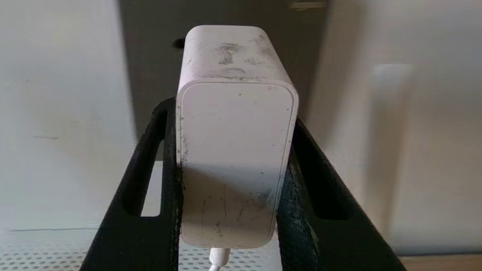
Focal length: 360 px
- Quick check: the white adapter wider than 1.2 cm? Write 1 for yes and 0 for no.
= 1
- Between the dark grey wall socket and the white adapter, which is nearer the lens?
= white adapter
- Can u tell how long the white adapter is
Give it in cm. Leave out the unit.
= 7.2
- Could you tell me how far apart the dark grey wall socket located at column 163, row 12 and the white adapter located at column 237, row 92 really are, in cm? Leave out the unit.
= 8.5
